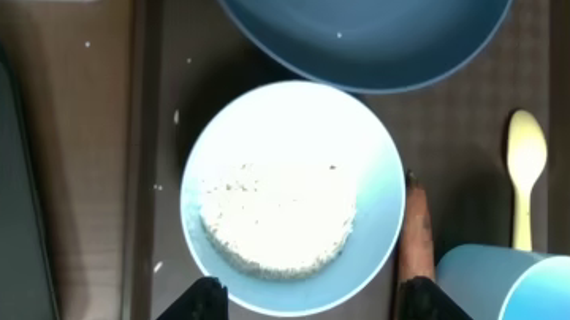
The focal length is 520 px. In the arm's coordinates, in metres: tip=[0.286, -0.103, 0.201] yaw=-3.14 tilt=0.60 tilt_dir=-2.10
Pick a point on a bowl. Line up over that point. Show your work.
Bowl: pixel (293, 122)
Spot straight below the gripper: (193, 206)
Offset right in the picture ≈ 0.058 m
Offset up in the picture ≈ 0.044 m
Picture right, in the arm's axes = (cos(yaw), sin(yaw)) = (cos(-3.14), sin(-3.14)) = (-1.000, -0.002)
Picture up, in the arm's axes = (-sin(yaw), cos(yaw)) = (0.002, -1.000)
Move = offset right × picture right + offset up × picture up = 0.058 × (-1.000, -0.002) + 0.044 × (0.002, -1.000) = (-0.058, -0.044) m
Target = tip + move = (0.286, -0.103) + (-0.058, -0.044) = (0.228, -0.147) m
Length of the move = √((-0.058)² + (-0.044)²) = 0.073 m
Lined up before the move (within 0.02 m)? 0.073 ≥ 0.02, so no
